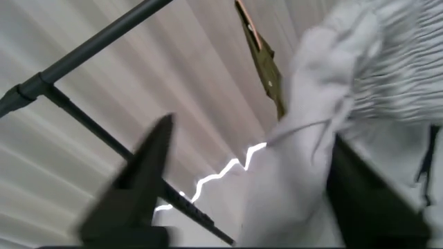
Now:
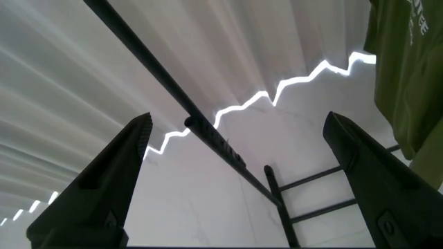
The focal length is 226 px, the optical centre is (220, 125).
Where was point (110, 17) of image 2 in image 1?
[104, 136]
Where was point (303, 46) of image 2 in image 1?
[259, 119]
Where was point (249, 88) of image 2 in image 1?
[222, 157]
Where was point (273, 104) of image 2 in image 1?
[245, 169]
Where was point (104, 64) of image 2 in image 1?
[96, 152]
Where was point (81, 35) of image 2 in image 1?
[78, 132]
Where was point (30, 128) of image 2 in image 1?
[22, 218]
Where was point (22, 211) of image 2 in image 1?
out of view
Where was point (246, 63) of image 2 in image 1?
[215, 137]
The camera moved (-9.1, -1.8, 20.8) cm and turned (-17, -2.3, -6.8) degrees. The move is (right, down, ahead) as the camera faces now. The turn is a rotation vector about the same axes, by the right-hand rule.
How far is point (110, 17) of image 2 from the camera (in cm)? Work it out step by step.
Same point in image 1: (104, 136)
Lens distortion: small
With the camera's turn undone = (104, 136) rotated by (17, 2.3, 6.8) degrees = (115, 55)
Parallax in y = 55 - 17 = 38 px
Pixels from centre = 55 - 125 = -70 px
Depth = (focal length * move down - pixels from centre * move ahead) / parallax = (226 * (-1.8) - (-70) * 20.8) / 38 = (-406.8 - (-1456)) / 38 = 1049.2 / 38 = 27.6 cm
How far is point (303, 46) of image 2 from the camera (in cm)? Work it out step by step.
Same point in image 1: (259, 119)
Lens distortion: small
With the camera's turn undone = (259, 119) rotated by (17, 2.3, 6.8) degrees = (275, 55)
Parallax in x = 275 - 303 = -28 px
Pixels from centre = 275 - 220 = 55 px
Depth = (focal length * move right - pixels from centre * move ahead) / parallax = (226 * (-9.1) - 55 * 20.8) / (-28) = (-2056.6 - 1144) / (-28) = -3200.6 / (-28) = 114.3 cm
